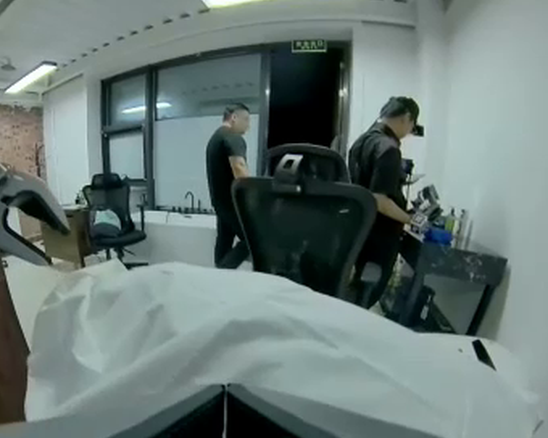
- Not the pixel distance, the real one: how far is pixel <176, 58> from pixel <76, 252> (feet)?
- Close to 9.1 feet.
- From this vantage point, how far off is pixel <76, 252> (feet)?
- It's 6.9 feet away.
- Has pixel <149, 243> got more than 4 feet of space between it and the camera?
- yes
